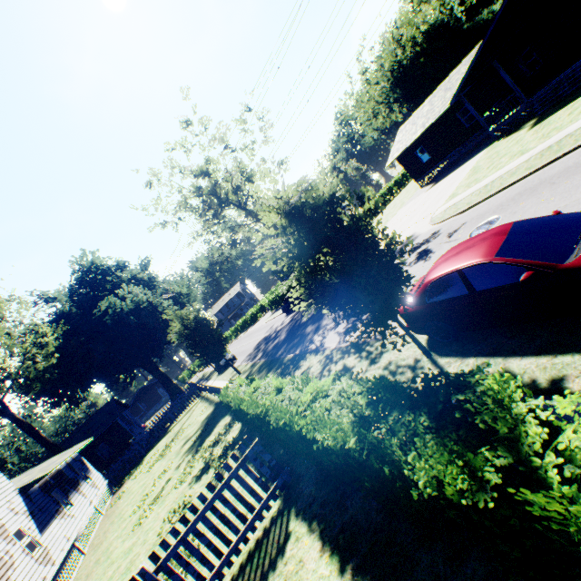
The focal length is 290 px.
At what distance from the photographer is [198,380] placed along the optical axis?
156 feet

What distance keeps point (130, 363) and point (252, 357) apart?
23225 mm

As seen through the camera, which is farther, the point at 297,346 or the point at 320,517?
the point at 297,346

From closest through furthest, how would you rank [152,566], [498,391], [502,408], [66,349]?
[502,408], [498,391], [152,566], [66,349]

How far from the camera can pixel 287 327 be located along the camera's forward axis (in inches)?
997

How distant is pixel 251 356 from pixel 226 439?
566 inches

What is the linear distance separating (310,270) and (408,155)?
30880 millimetres

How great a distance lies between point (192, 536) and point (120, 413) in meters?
32.7

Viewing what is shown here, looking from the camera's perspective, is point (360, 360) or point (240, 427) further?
point (240, 427)

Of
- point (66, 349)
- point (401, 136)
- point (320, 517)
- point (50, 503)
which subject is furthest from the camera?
point (66, 349)

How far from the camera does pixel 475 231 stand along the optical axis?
10984 mm

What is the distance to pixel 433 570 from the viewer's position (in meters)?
3.52

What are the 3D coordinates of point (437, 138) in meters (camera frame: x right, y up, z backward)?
(14.33, 14.86, -28.39)

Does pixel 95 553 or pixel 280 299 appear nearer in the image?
pixel 95 553

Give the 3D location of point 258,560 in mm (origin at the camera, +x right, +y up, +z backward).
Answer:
(-644, -5397, -5805)

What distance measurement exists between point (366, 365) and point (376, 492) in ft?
14.8

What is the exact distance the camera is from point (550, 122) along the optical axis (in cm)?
1530

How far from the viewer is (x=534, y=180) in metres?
10.8

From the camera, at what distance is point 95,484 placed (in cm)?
2214

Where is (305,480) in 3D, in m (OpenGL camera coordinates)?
(0.35, -4.39, -6.70)

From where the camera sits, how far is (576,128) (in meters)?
11.5

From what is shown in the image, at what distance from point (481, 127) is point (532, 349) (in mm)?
28819

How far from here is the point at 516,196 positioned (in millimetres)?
10812
